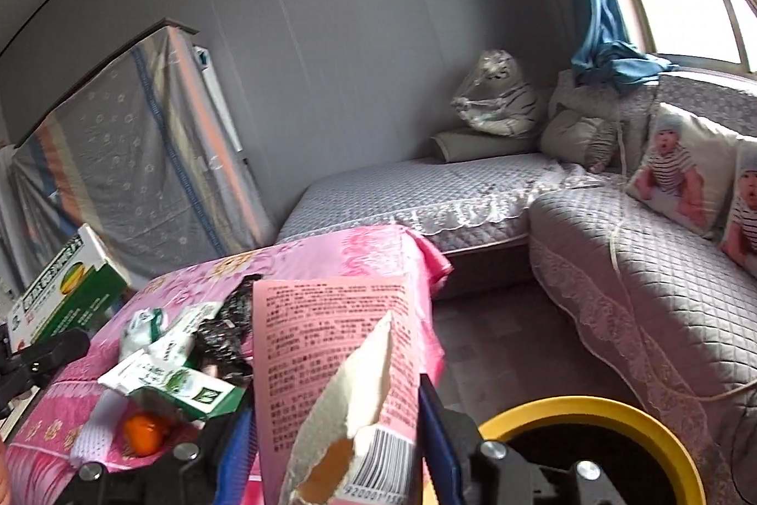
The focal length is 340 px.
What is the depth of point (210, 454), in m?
0.077
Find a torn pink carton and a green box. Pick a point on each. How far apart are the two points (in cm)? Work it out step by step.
Torn pink carton: at (339, 356), depth: about 10.1 cm
Green box: at (69, 285), depth: about 15.2 cm
Offset in the image plane: about 15.9 cm
Depth offset = 15.2 - 10.1 = 5.1 cm
Total distance = sqrt(offset in the image plane^2 + depth offset^2) = sqrt(15.9^2 + 5.1^2) = 16.7 cm
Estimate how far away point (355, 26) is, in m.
1.461
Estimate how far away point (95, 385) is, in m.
0.501
